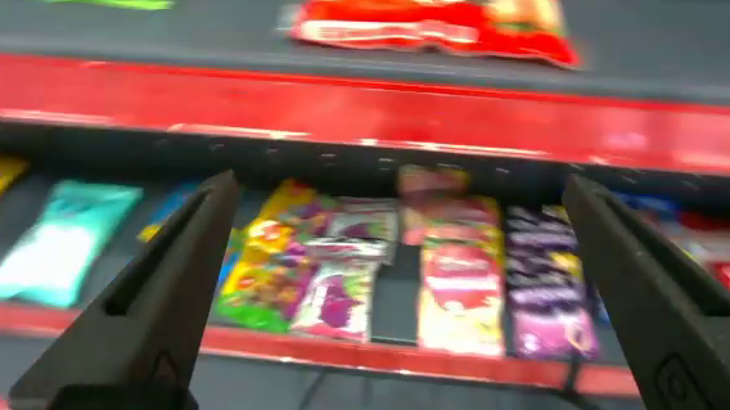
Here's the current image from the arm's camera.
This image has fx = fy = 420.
point x=676, y=384 camera distance - 7.7 cm
estimated 3D distance, point x=418, y=255 to point x=453, y=369 - 16.7 cm
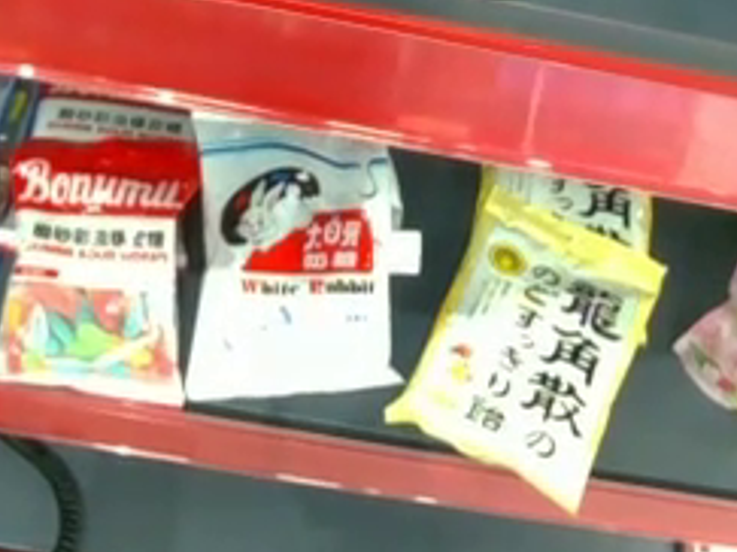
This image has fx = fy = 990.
point x=295, y=271 camera distance - 66.3 cm
estimated 3D distance, point x=295, y=271 to point x=192, y=80 - 37.7 cm
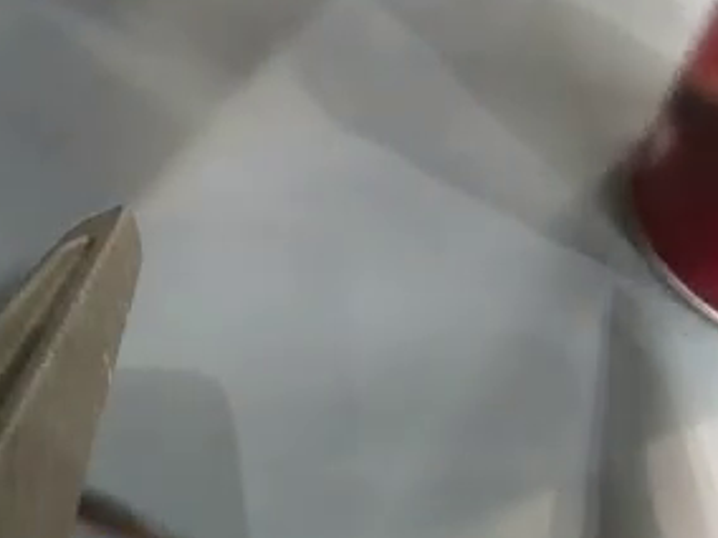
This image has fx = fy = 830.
point x=269, y=466 camera distance - 13.2 cm
estimated 3D distance, point x=117, y=215 to point x=269, y=466 - 4.5 cm
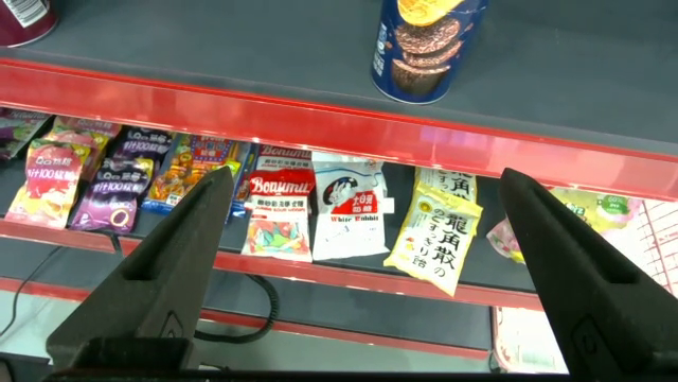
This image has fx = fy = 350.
point x=259, y=326 camera distance - 94.5 cm
estimated 3D distance, point x=582, y=105 to point x=159, y=150 - 69.8 cm
